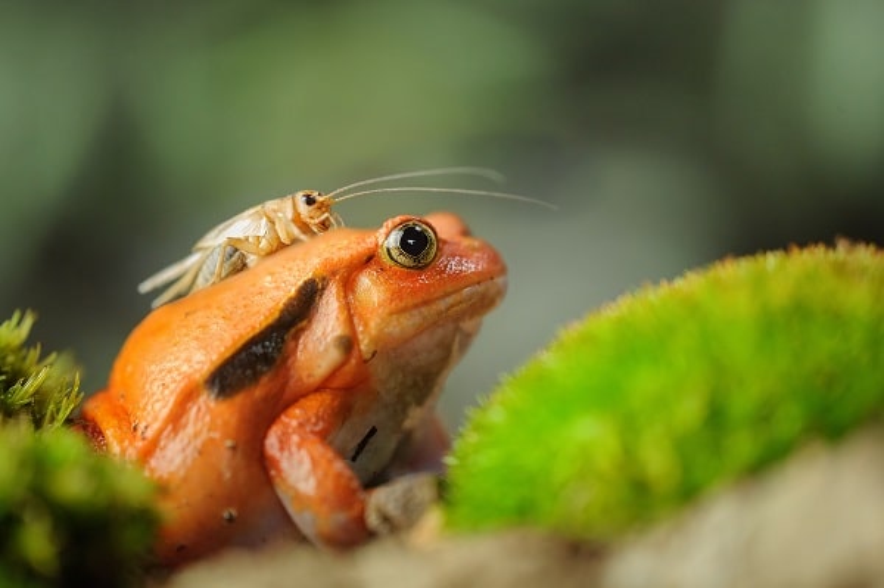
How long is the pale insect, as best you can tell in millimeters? 57 mm
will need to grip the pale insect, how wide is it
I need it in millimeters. 7 mm
